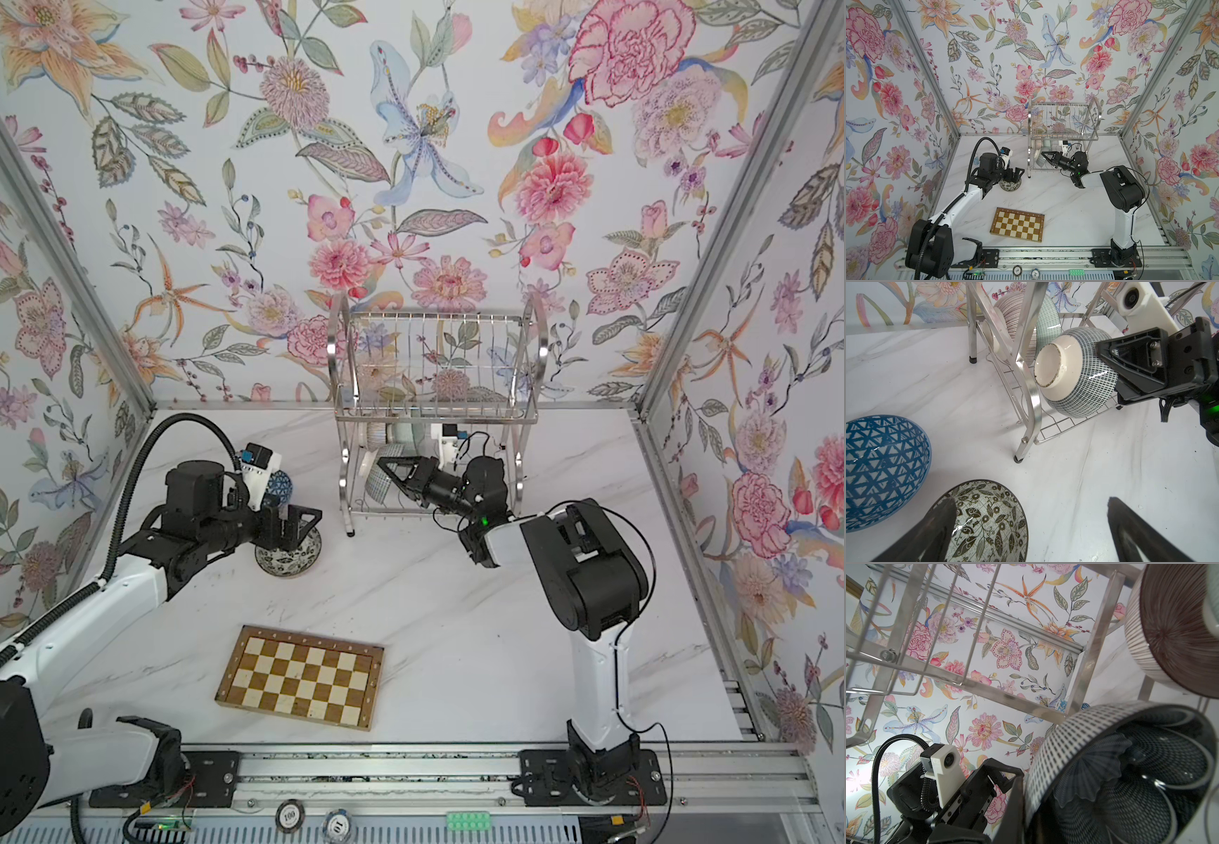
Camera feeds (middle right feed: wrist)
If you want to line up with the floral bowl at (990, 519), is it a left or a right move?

Left

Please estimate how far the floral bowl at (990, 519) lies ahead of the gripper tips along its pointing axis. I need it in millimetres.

About 74 mm

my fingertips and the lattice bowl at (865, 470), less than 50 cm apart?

Yes

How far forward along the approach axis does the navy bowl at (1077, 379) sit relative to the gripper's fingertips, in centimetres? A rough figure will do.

About 11 cm

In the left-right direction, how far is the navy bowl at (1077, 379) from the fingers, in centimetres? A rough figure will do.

Right: 5 cm

